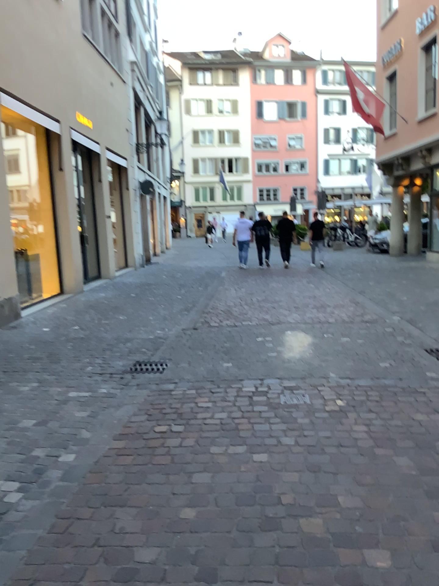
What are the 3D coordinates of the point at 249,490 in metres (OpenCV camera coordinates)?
(0.15, 1.02, 2.43)

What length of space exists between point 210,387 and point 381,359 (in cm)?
172

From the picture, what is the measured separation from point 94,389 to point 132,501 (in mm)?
1958

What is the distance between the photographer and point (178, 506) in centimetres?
233

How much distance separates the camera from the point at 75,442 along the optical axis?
10.3 feet

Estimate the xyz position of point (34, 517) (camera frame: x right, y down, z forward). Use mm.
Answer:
(-879, 1100, 2311)

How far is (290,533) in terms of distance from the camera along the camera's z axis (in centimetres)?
206

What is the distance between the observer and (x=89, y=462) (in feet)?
9.37

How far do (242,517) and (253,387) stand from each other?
1.88m

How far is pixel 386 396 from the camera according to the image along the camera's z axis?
367 centimetres

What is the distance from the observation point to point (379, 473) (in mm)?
2521

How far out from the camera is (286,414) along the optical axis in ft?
11.1

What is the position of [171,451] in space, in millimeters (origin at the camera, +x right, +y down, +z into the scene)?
(-284, 992, 2924)

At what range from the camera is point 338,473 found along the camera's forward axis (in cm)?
254

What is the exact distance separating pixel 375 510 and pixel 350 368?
2278 millimetres

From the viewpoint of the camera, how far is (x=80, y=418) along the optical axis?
11.6 feet
